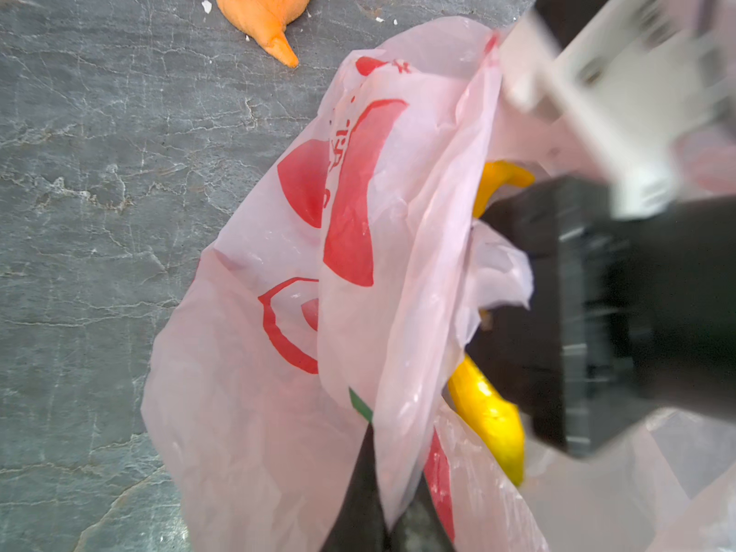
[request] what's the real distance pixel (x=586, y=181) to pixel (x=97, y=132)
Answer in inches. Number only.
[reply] 9.9
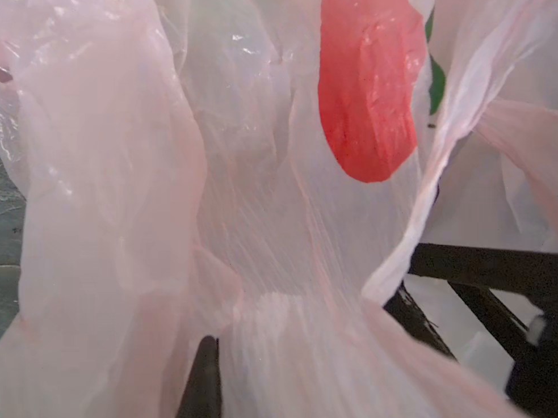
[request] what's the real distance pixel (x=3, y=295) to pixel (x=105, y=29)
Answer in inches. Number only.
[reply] 4.9
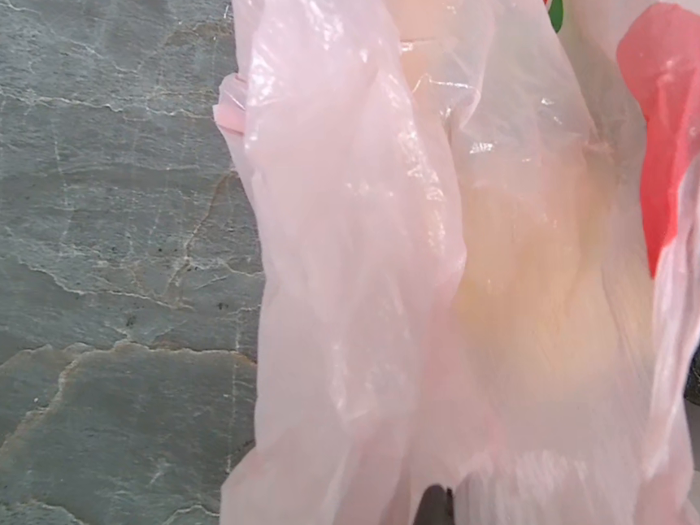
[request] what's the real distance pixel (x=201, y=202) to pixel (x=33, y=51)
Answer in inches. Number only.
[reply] 3.1
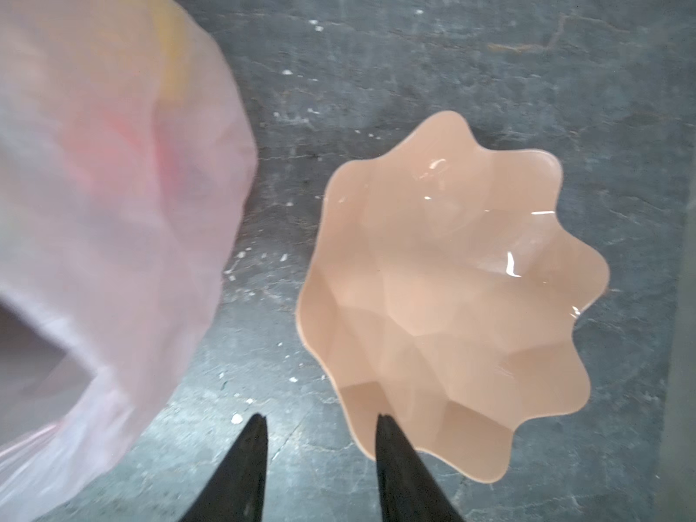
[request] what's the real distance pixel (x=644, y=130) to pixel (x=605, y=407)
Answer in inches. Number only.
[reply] 11.8
